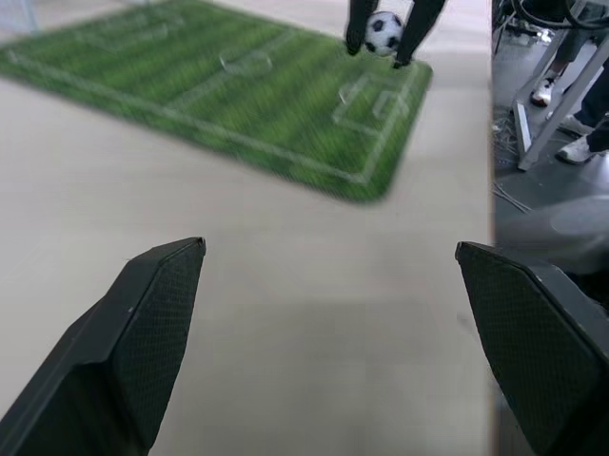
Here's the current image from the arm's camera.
Q: What's the camera's distance to the point at (505, 349)? Roughly is fine.
A: Approx. 79 mm.
Q: Find the real distance, not the image one, between the point at (310, 41) and the point at (505, 349). Roughly is fine.
A: Approx. 281 mm.
Q: From this vantage point, how far off is the point at (191, 283)? Roughly is fine.
A: Approx. 91 mm.
Q: Can you tell how far the point at (110, 23) is from the camera? Roughly is fine.
A: Approx. 265 mm.
Q: How far does the camera sit from the point at (293, 156)? Roughly is fine.
A: Approx. 175 mm.
Q: Straight-line distance, the point at (191, 283) to the point at (110, 23)? Roughly is fine.
A: Approx. 261 mm.
Q: distance from camera to the point at (384, 367)? Roughly is fine.
A: Approx. 109 mm.
Q: depth check: the point at (442, 222) vs the point at (310, 41), which is farther
A: The point at (310, 41).
